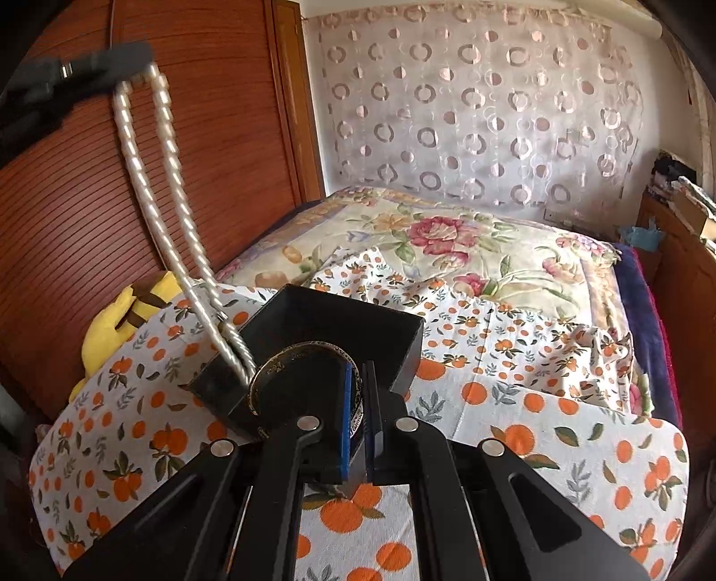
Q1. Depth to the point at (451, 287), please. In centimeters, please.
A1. 71.9

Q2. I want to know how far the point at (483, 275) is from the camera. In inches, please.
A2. 29.6

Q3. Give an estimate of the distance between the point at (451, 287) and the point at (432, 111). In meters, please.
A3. 1.441

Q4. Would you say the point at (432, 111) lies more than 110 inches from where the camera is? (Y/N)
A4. N

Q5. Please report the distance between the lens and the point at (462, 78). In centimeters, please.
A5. 120.8

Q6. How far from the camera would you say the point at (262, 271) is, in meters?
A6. 0.765

